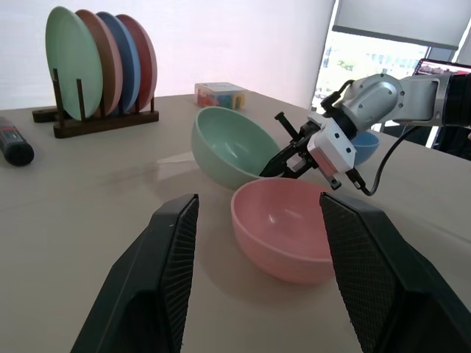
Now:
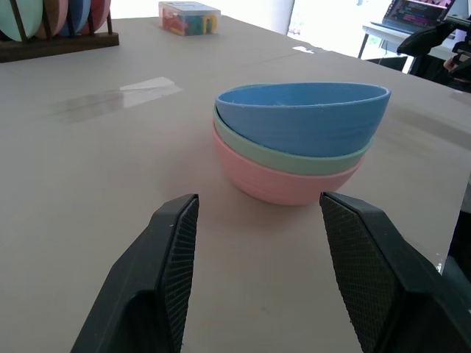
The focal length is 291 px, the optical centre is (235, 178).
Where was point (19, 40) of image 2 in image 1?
[79, 119]
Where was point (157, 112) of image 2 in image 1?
[187, 184]
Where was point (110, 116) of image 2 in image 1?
[146, 187]
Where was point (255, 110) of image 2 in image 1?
moved
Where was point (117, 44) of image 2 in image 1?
[157, 120]
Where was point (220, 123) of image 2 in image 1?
moved
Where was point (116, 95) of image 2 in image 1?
[153, 168]
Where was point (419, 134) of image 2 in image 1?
[437, 208]
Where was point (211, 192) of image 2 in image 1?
[230, 262]
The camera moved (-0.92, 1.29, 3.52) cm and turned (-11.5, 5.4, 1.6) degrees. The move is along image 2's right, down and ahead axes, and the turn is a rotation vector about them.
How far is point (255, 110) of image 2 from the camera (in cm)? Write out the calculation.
Match in image 1: it moved, so can't triangulate
Depth by eye ≈ 19.0 cm
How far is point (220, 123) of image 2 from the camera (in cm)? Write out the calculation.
Match in image 1: it moved, so can't triangulate
Depth by eye ≈ 22.9 cm
